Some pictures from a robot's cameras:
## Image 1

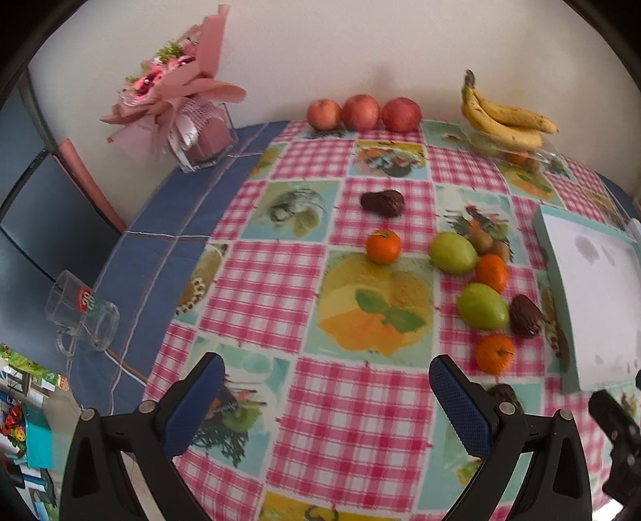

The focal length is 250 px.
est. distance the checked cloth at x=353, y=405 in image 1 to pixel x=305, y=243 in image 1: 18.2 centimetres.
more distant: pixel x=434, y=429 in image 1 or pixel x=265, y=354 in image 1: Pixel x=265, y=354 in image 1.
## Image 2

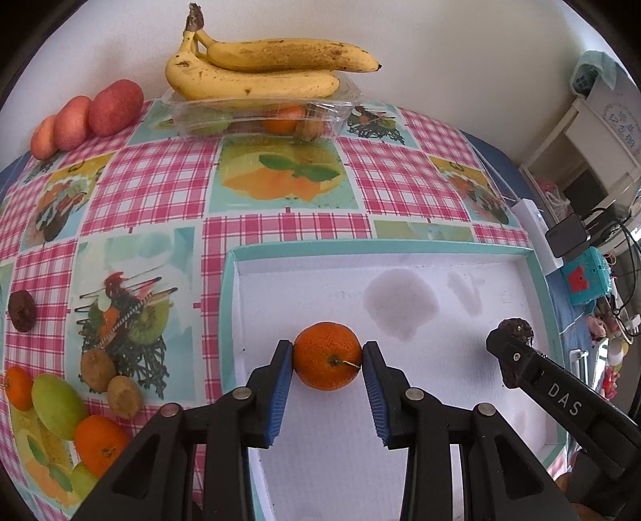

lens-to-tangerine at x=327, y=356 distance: 11.2 centimetres.
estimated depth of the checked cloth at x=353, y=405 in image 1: 18.4 centimetres.
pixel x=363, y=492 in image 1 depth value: 14.0 centimetres.
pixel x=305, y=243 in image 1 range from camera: 28.2 centimetres.
